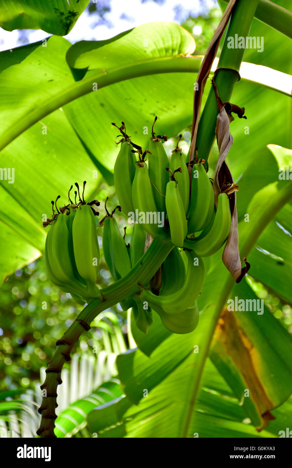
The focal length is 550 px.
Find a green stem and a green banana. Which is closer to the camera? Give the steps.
Green stem: at (87, 317), depth ≈ 79.1 cm
Green banana: at (116, 254), depth ≈ 97.4 cm
Compare the depths: 79.1 < 97.4
Answer: green stem
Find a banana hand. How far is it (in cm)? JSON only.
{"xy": [86, 247], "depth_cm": 86.5}
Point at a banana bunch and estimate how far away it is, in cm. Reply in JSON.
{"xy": [170, 222], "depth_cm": 82.0}
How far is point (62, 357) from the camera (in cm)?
74.8
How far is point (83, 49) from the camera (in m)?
1.19
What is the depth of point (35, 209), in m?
1.39
